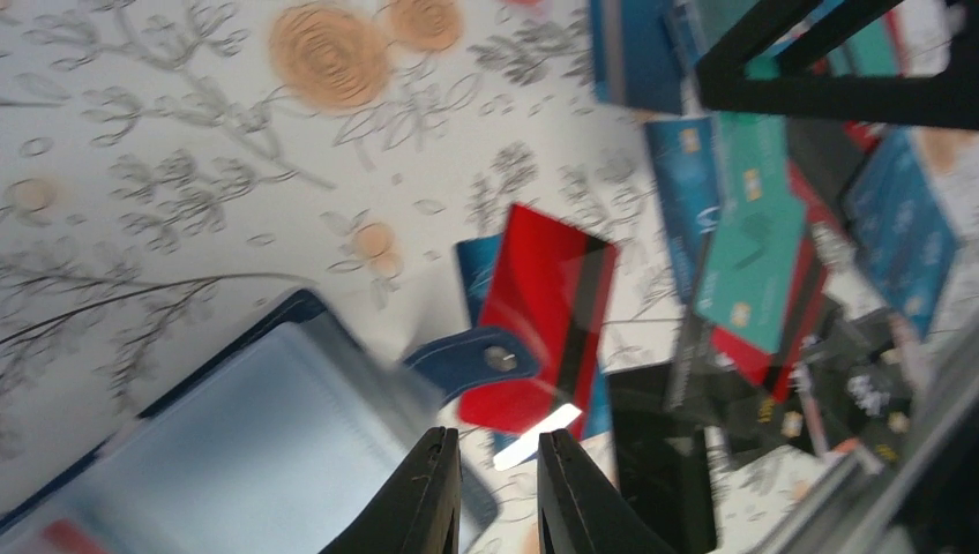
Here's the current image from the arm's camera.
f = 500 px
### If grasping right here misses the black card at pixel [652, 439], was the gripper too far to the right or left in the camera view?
left

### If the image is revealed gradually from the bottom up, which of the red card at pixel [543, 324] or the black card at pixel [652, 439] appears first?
the black card

